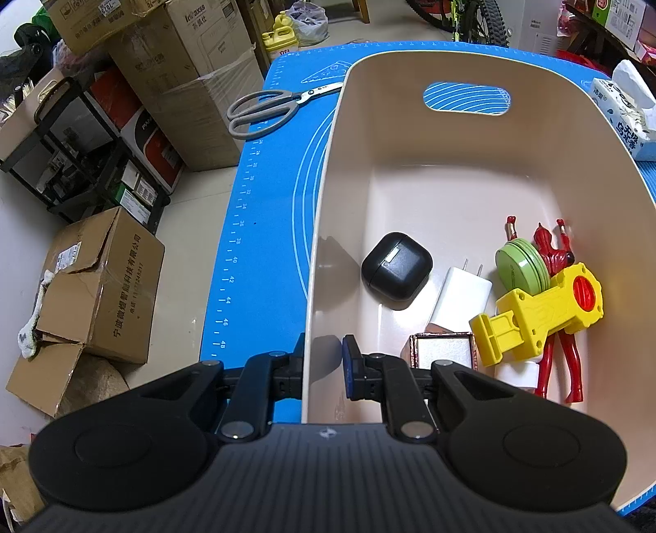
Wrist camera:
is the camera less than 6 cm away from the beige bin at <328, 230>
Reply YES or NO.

NO.

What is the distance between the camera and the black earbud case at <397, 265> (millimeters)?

212 mm.

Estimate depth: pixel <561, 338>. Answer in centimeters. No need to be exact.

17 cm.

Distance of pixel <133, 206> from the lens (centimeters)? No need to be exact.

81 cm.

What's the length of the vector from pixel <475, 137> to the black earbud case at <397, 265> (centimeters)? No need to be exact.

15 cm.

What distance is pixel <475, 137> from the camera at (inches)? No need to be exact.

10 in.

